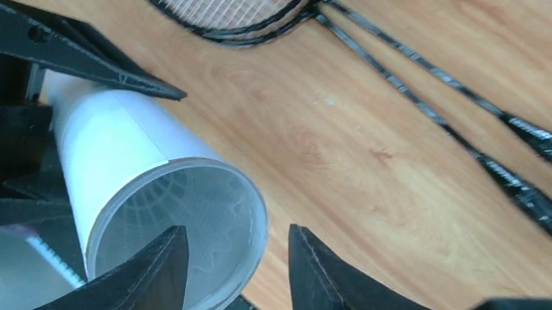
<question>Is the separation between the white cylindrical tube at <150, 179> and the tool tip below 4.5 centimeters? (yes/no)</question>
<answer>Yes.</answer>
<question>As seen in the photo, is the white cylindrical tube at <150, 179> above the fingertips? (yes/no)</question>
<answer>Yes.</answer>
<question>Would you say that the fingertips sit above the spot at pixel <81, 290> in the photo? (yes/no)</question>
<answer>Yes.</answer>
